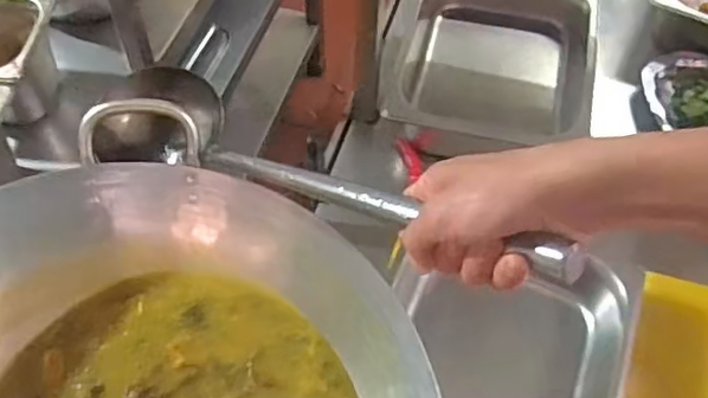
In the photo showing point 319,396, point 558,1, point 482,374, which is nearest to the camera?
point 319,396

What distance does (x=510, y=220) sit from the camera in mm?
394

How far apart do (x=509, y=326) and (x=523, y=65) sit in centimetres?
50.9

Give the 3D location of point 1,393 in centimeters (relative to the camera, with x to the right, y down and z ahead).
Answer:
(-31.2, 17.2, 63.4)

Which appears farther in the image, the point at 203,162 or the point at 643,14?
the point at 643,14

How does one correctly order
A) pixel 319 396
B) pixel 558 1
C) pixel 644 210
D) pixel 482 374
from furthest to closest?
pixel 558 1 > pixel 482 374 > pixel 319 396 > pixel 644 210

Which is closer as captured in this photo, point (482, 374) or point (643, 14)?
point (482, 374)

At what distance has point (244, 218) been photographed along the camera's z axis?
69.0 cm

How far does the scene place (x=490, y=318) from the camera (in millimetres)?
842

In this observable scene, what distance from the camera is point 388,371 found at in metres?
0.63

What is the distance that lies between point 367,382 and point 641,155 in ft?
1.19

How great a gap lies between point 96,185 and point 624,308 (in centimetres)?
57.2

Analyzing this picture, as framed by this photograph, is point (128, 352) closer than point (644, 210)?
No

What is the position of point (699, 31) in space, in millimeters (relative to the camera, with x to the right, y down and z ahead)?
(526, -257, 1104)

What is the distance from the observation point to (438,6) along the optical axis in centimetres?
109.5

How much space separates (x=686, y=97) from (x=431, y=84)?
0.36m

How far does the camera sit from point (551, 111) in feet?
3.28

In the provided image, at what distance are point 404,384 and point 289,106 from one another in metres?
1.59

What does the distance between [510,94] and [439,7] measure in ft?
0.60

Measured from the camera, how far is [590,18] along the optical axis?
1.02 m

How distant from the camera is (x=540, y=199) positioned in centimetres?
39.0

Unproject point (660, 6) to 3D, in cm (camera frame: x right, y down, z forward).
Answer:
(45.4, -28.6, 107.0)

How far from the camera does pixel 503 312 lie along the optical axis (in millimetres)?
846
